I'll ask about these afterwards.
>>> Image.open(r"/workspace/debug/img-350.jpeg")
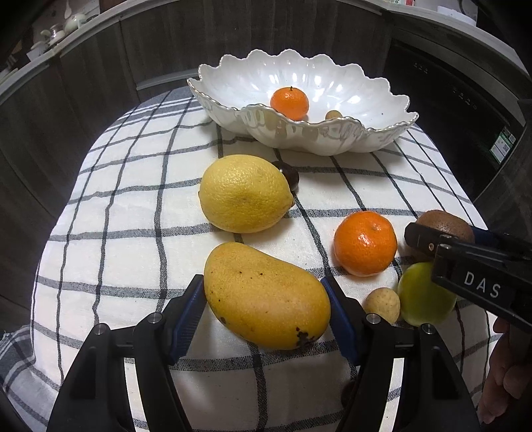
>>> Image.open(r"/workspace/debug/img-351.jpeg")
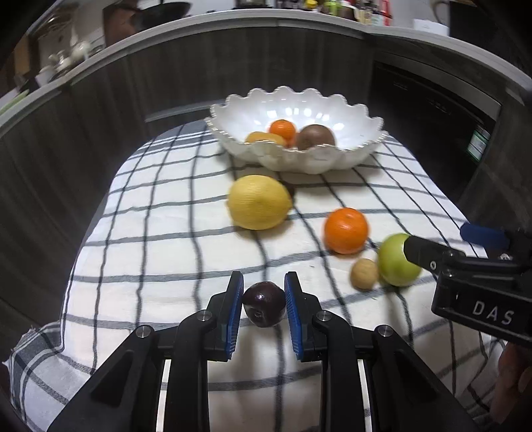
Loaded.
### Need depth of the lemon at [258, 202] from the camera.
In this image, the depth of the lemon at [258, 202] is roughly 181 mm.

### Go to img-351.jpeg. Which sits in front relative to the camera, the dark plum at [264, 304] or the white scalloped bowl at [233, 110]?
Looking at the dark plum at [264, 304] and the white scalloped bowl at [233, 110], what sits nearer the lens is the dark plum.

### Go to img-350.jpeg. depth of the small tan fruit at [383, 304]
The small tan fruit at [383, 304] sits 104 mm from the camera.

